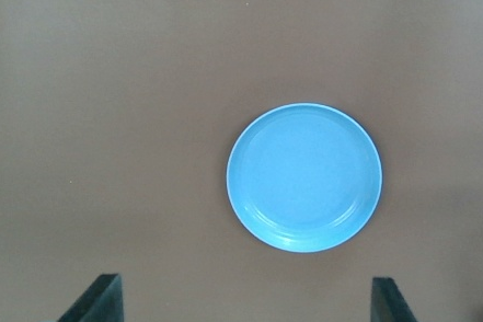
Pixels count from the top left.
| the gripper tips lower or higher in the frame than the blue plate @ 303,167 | lower |
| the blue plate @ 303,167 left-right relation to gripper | right |
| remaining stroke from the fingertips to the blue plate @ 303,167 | 394 millimeters |
